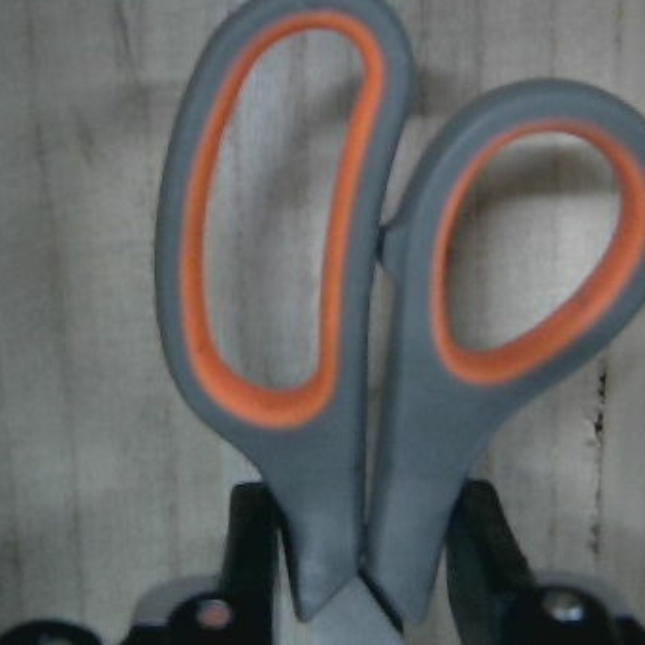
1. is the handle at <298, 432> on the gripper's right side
no
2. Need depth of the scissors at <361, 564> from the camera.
13.9 centimetres
